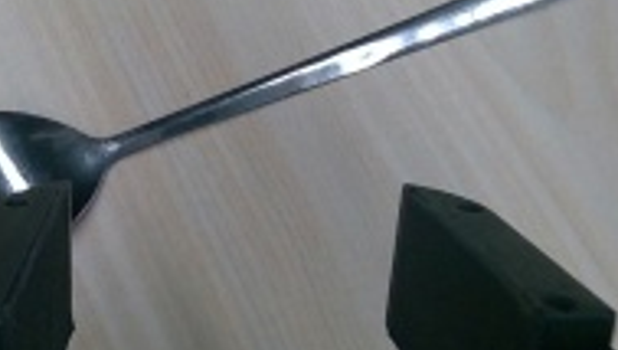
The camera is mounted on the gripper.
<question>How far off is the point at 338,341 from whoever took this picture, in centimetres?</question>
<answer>Close to 17.4 centimetres.</answer>
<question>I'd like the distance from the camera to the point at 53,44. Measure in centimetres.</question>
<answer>The depth is 16.7 centimetres.</answer>
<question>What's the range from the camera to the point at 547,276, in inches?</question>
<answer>It's roughly 3.3 inches from the lens.</answer>
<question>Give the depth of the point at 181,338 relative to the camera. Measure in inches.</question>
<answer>6.4 inches or so.</answer>
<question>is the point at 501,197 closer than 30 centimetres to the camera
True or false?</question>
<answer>True.</answer>
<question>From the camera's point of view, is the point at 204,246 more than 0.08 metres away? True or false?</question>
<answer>True.</answer>
